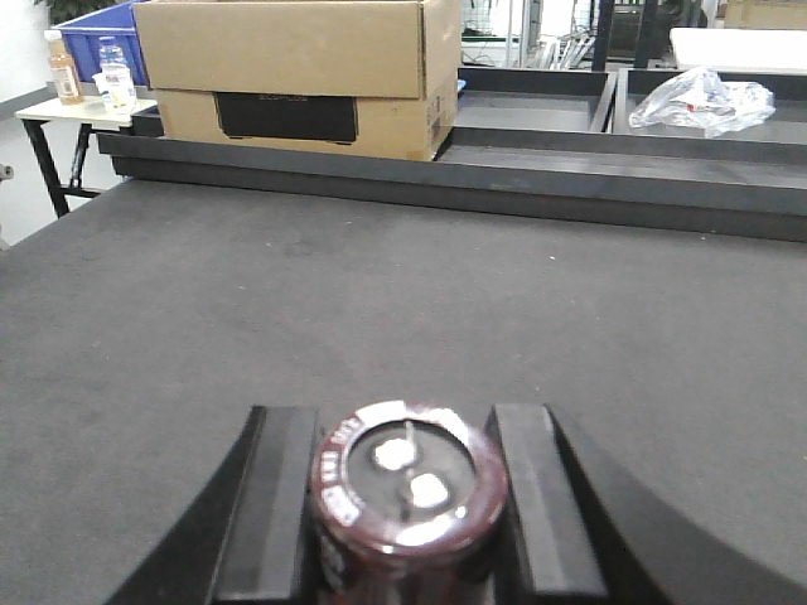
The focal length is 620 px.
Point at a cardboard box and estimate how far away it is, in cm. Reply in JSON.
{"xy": [296, 69], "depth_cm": 96.3}
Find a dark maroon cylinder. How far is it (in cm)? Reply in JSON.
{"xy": [410, 484], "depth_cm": 9.2}
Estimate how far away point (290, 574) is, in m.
0.076
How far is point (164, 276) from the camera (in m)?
0.831
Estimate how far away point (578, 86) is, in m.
1.417
